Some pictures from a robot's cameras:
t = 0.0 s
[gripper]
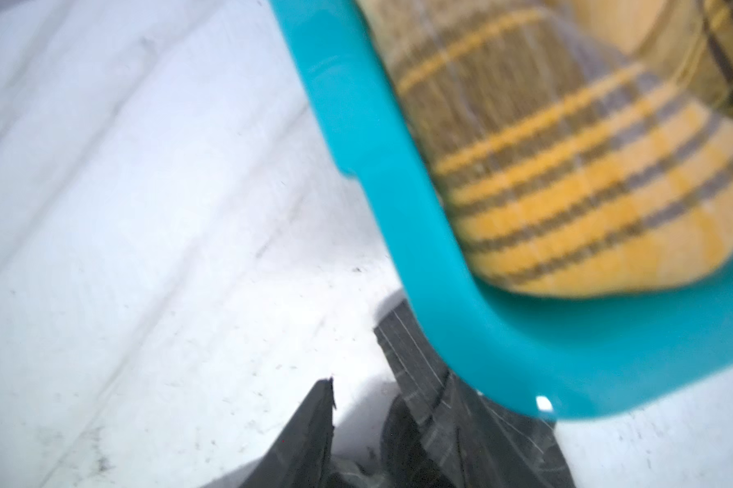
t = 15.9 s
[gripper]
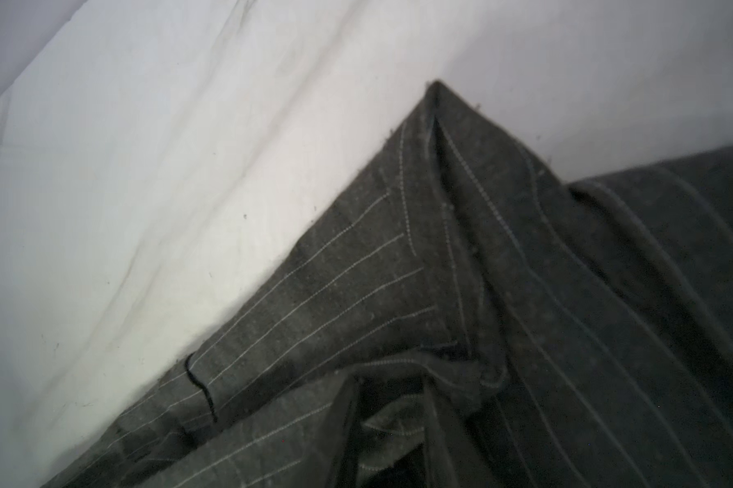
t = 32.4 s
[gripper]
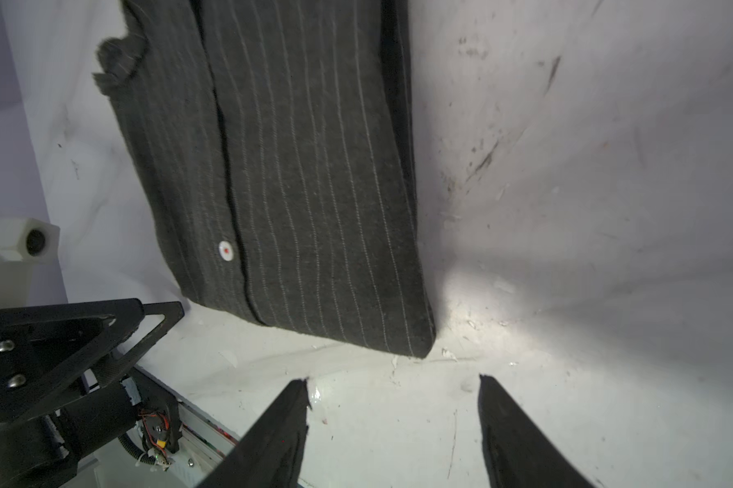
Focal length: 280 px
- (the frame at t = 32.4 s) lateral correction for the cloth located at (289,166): Left.
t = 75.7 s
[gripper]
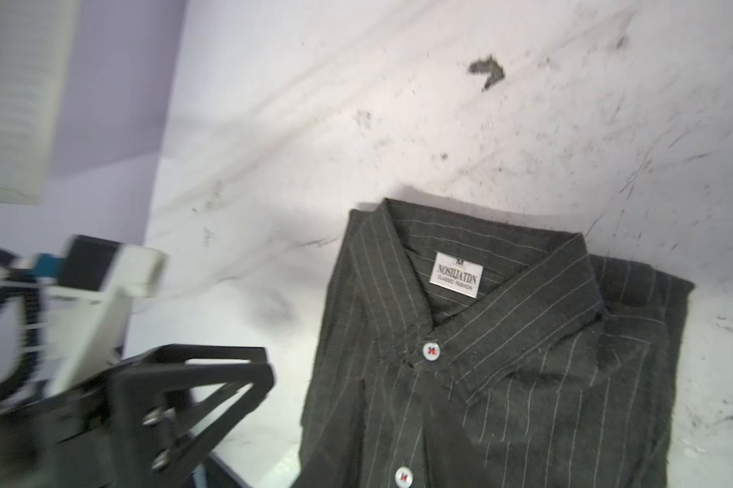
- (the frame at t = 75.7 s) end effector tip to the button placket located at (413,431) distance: 11 cm.
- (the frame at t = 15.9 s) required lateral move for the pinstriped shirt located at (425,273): Right.
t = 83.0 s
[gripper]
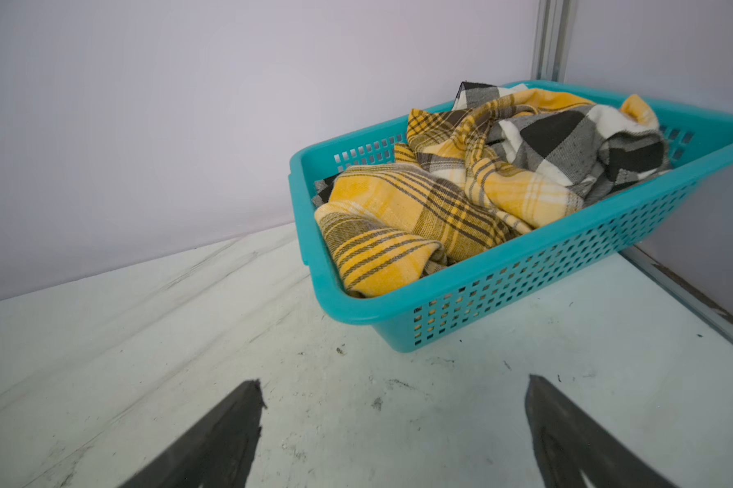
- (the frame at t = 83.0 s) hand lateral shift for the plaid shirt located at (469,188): 7 cm to the right.
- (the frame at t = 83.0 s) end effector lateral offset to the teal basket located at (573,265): 17 cm to the right.
